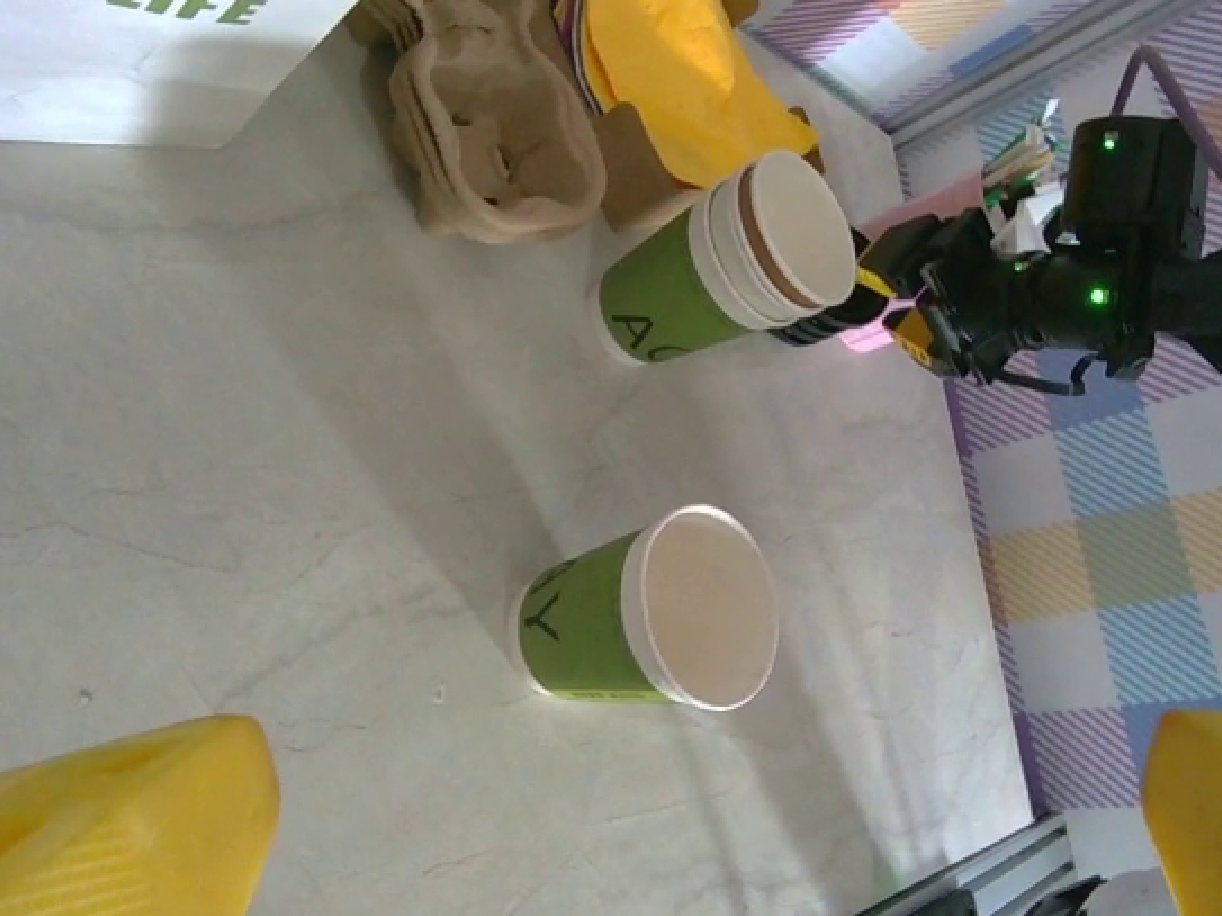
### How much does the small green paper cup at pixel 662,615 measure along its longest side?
close to 12.5 centimeters

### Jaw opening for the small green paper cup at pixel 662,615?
7.2 centimeters, roughly.

